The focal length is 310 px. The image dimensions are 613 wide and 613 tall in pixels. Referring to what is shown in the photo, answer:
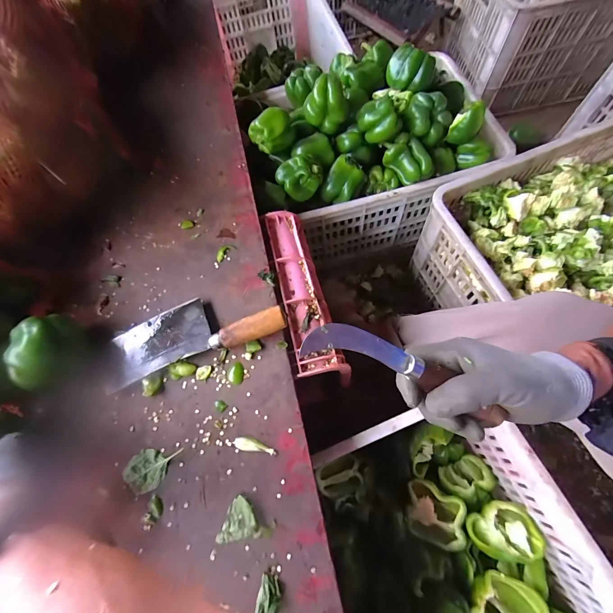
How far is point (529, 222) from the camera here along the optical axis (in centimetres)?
56.4

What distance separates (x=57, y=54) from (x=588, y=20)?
3.914 feet

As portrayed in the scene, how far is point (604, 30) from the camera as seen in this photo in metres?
0.814

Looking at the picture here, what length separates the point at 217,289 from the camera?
44.5 centimetres

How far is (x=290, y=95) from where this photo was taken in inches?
26.18

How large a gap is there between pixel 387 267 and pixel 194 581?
0.714 metres

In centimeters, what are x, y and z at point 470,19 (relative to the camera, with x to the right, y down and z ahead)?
(53.4, -93.3, 99.2)

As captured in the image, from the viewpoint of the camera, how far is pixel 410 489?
48.0 cm

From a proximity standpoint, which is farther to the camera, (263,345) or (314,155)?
(314,155)

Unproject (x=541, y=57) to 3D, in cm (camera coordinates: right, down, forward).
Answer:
(65.8, -69.7, 85.7)

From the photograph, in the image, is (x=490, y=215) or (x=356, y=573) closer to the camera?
(x=356, y=573)

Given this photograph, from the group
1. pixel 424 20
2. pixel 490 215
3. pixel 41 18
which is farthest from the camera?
pixel 424 20

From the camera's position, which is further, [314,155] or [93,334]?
[314,155]

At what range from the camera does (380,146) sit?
567 mm

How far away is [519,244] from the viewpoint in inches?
21.56

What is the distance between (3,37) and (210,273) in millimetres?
350

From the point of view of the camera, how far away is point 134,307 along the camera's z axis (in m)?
0.452

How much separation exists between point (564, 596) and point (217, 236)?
0.709 m

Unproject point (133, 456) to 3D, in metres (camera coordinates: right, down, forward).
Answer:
(-0.210, 0.182, 0.371)

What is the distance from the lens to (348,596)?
44.4cm

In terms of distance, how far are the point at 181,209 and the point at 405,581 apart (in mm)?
660

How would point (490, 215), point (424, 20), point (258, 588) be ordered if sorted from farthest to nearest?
1. point (424, 20)
2. point (490, 215)
3. point (258, 588)

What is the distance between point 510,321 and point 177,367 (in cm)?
42.6
